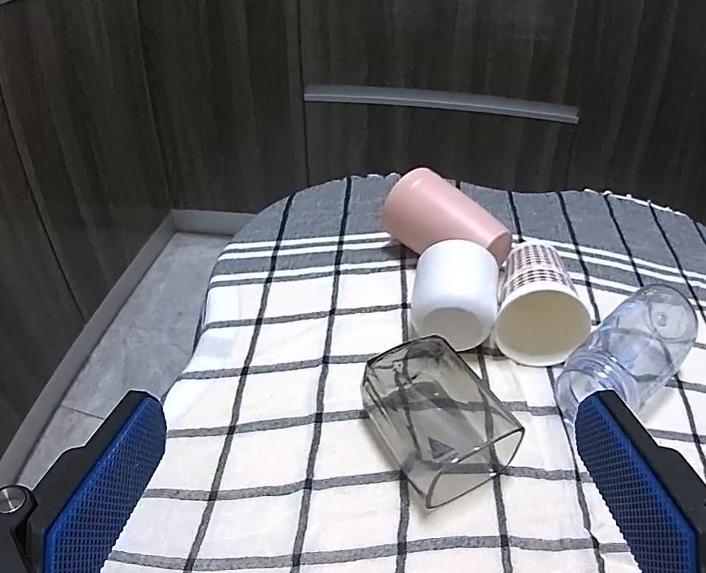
**Question:** Depth to the pink cup, please. Write "not visible" for anything that's not in the picture.
**Answer:** 16.7 inches

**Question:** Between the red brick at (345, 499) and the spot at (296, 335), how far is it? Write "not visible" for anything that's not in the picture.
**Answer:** not visible

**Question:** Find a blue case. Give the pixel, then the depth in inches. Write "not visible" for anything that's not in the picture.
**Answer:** not visible

**Question:** Where in the image do you see the patterned paper cup, and how far from the camera (in inches)? Write "not visible" for anything that's not in the picture.
**Answer:** (541, 304), 13.3 inches

**Question:** Point to the checked cloth, then give the depth in inches. Write "not visible" for anything that's not in the picture.
**Answer:** (296, 555), 10.2 inches

**Question:** Point to the floor, then give the depth in inches. Write "not visible" for anything that's not in the picture.
**Answer:** (117, 320), 43.1 inches

